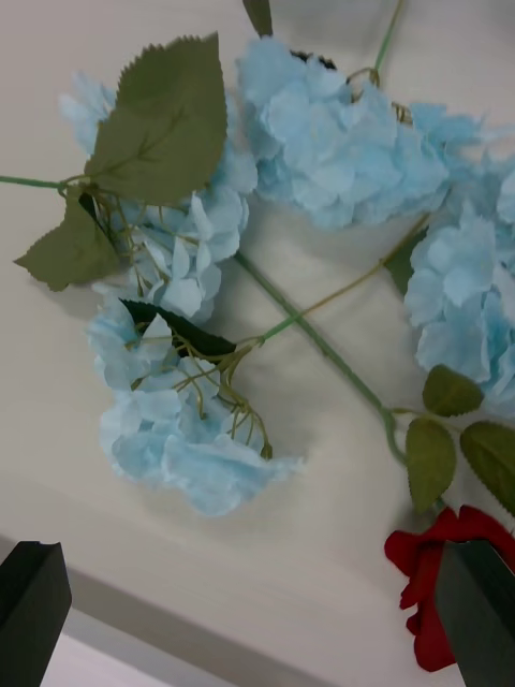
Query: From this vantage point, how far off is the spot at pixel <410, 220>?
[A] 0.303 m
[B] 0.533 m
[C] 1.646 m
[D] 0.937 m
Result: A
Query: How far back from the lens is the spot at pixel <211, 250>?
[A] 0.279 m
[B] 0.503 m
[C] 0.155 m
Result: A
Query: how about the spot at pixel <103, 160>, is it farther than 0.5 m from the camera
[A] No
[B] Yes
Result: A
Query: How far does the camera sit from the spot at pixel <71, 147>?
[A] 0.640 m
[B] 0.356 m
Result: B
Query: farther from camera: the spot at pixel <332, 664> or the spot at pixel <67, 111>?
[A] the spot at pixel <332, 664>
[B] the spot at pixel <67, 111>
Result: B
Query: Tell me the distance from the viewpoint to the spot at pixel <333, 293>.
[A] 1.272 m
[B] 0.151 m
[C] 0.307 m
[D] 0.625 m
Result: C
